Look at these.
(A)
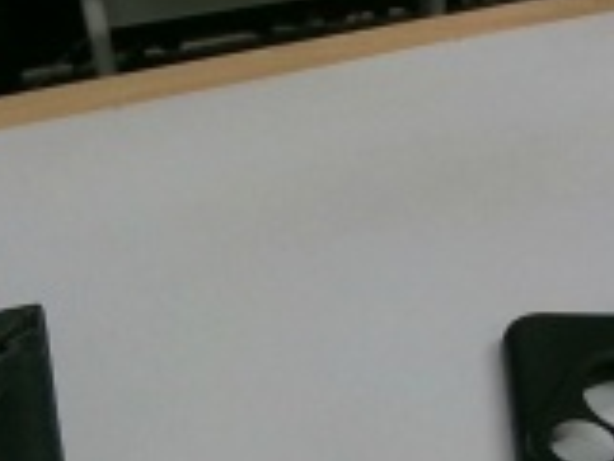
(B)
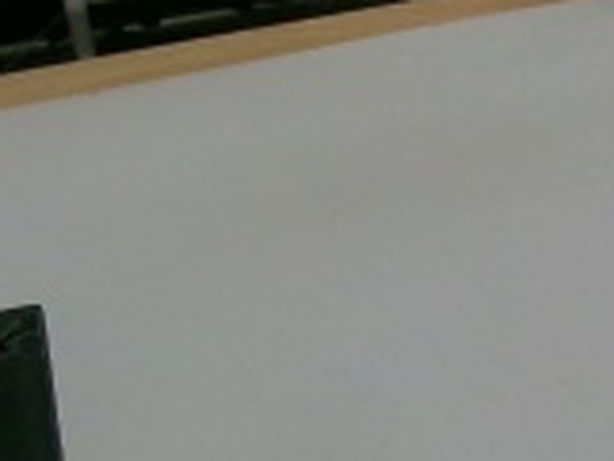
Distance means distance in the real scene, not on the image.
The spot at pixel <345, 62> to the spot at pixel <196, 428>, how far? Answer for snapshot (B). roughly 26.8 centimeters
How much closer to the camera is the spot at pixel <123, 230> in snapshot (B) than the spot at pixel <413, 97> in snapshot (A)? 10.5 centimeters
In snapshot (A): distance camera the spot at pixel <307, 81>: roughly 45.5 centimeters
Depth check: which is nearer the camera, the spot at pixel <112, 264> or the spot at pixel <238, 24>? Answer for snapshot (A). the spot at pixel <112, 264>
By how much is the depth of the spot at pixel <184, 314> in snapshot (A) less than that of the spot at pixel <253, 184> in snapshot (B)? 6.6 centimeters
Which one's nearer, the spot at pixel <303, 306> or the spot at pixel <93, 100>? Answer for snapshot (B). the spot at pixel <303, 306>
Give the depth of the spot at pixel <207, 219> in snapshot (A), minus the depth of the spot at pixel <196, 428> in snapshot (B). 10.2 centimeters
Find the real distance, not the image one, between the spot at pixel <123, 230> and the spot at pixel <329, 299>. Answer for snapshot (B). roughly 9.0 centimeters
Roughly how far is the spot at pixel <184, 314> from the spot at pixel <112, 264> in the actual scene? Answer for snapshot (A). roughly 4.6 centimeters
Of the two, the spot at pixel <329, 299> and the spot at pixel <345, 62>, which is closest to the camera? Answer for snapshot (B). the spot at pixel <329, 299>
